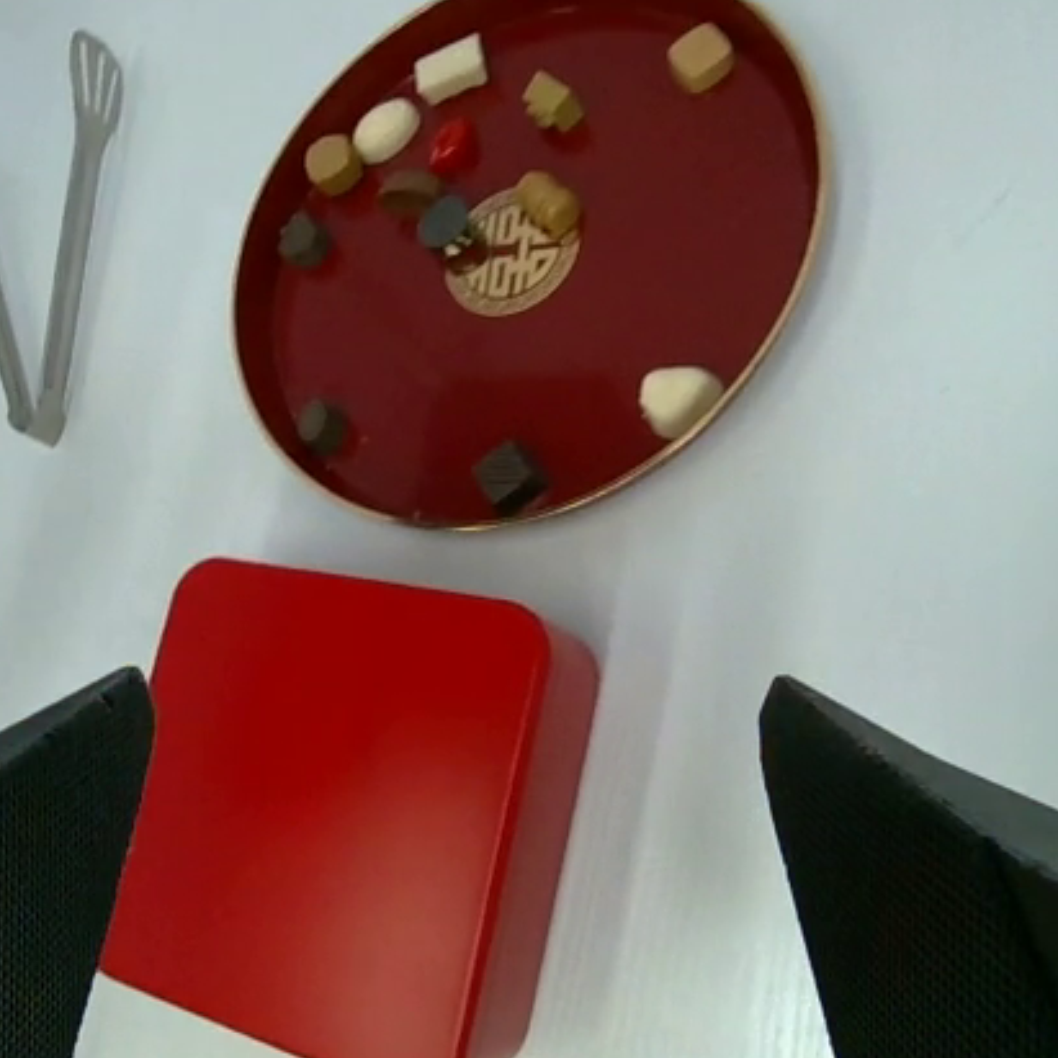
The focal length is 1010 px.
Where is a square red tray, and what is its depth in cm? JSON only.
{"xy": [343, 868], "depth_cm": 38.0}
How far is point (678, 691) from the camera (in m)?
0.409
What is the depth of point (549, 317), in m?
0.471
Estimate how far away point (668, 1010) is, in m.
0.382
